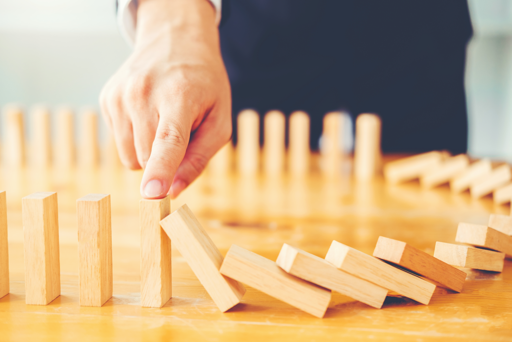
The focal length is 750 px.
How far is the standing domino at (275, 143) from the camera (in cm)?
102.8
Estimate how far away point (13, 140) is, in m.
1.044
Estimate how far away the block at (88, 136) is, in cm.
104.4
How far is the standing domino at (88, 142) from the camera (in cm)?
104.4
